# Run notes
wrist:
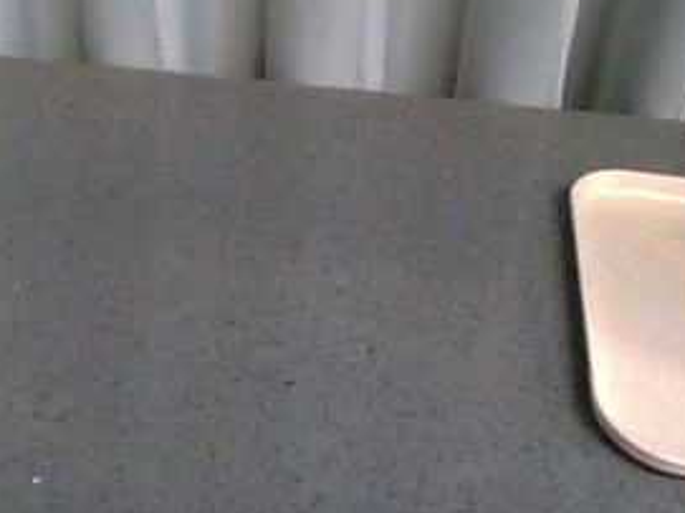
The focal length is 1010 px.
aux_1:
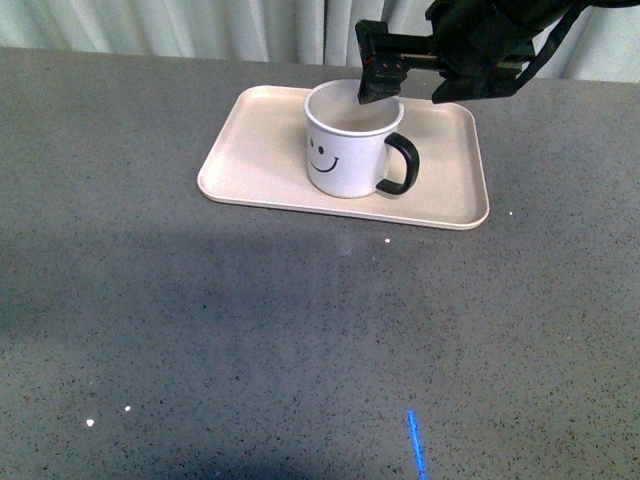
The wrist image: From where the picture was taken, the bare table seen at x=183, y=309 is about 0.482 metres away.
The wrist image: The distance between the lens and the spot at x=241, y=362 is 0.455 metres.
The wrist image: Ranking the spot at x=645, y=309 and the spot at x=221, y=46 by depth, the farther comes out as the spot at x=221, y=46.
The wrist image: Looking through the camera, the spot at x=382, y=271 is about 0.520 metres away.
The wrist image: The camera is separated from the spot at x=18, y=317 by 0.466 metres.
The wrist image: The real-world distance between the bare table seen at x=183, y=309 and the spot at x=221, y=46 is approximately 0.284 metres.
